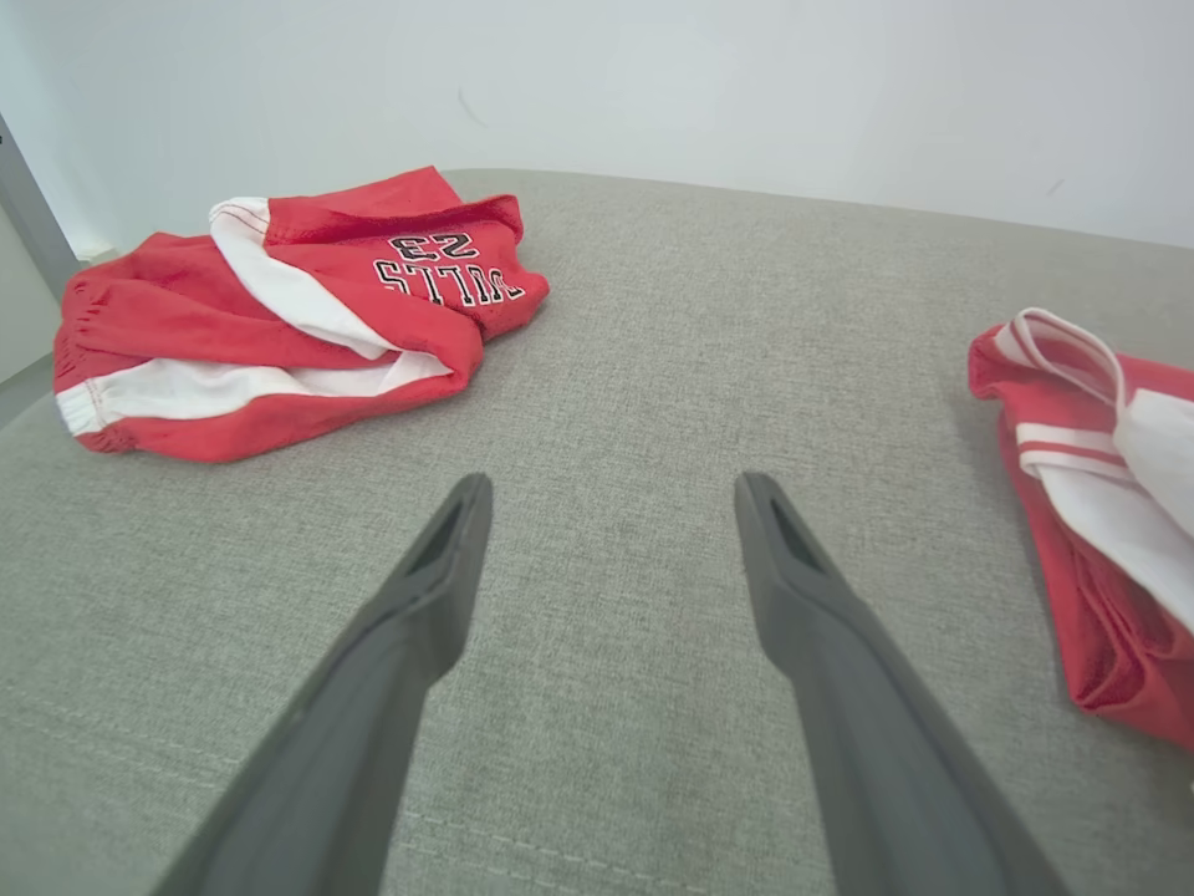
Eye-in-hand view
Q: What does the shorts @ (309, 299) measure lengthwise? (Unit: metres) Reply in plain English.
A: In the real world, the longest dimension of the shorts @ (309, 299) is about 0.198 meters.
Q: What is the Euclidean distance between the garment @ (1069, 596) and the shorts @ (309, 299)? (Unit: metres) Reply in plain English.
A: The distance of the garment @ (1069, 596) from the shorts @ (309, 299) is about 0.280 meters.
